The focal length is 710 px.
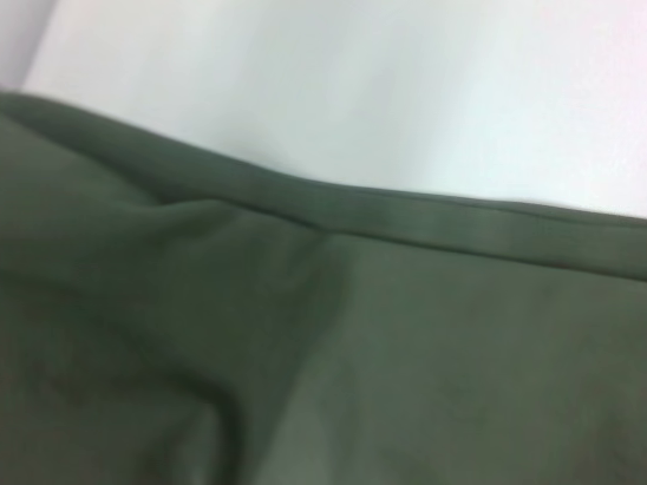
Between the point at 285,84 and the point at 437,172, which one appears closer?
the point at 437,172

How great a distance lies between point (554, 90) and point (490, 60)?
38 millimetres

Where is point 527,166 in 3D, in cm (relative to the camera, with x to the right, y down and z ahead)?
(7.9, -2.9, 27.8)

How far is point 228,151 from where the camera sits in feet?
1.44

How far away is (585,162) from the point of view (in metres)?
0.26

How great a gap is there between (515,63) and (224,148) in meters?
0.20

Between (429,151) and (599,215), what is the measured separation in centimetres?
8.9

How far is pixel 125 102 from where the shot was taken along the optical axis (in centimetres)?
58.0

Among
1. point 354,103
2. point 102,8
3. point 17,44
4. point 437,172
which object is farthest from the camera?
point 17,44

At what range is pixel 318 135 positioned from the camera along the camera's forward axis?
0.38 metres

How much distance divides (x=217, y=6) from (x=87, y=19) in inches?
9.92

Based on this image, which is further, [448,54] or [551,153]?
[448,54]

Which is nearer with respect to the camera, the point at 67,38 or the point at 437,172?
the point at 437,172

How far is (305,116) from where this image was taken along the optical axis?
0.39 m

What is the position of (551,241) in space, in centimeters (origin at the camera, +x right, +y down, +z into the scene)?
(8.2, 0.0, 25.9)

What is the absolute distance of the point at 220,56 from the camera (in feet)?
1.61

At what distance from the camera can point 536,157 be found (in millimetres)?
277

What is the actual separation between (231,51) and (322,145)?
14.5cm

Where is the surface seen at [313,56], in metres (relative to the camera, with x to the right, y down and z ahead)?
(-0.006, -0.106, 0.406)

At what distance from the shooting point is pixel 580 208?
10.11 inches

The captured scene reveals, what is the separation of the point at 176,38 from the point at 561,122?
0.36 metres

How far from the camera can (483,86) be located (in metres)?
0.31

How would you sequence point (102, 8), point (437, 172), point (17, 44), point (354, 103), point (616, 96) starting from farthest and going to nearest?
point (17, 44) > point (102, 8) > point (354, 103) > point (437, 172) > point (616, 96)
